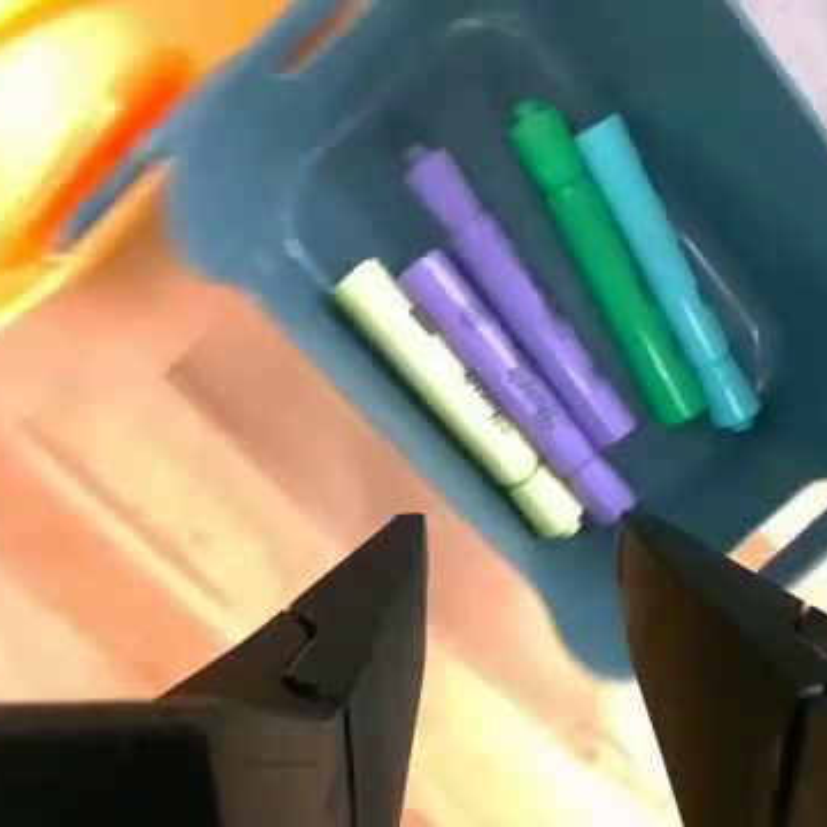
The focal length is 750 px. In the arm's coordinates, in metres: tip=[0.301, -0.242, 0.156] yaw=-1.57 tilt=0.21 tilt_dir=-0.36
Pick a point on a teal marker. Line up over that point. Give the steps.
Teal marker: at (667, 269)
Where the gripper would land: (455, 399)
Error right in the picture ≈ 0.071 m
Error up in the picture ≈ 0.044 m
Picture right, in the arm's axes = (cos(yaw), sin(yaw)) = (cos(-1.57), sin(-1.57)) = (0.001, -1.000)
Picture up, in the arm's axes = (-sin(yaw), cos(yaw)) = (1.000, 0.001)
Move = error right · picture right + error up · picture up = 0.071 · (0.001, -1.000) + 0.044 · (1.000, 0.001) = (0.044, -0.071) m
Goal = tip + move = (0.301, -0.242) + (0.044, -0.071) = (0.345, -0.313) m
Length of the move = √(0.044² + (-0.071)²) = 0.084 m
Lined up to begin with (within 0.02 m)? 0.084 ≥ 0.02, so no
